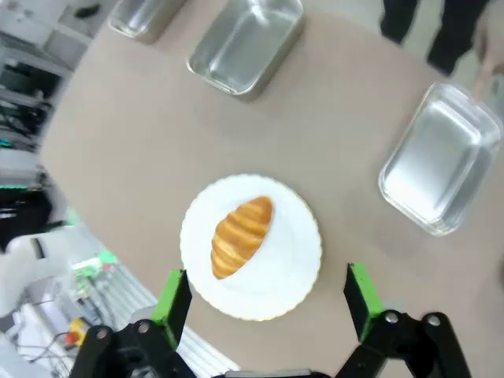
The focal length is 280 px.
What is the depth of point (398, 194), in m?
0.365
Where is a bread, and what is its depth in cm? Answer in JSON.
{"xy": [240, 227], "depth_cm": 40.1}
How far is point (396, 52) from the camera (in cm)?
36.3
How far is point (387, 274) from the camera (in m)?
0.370
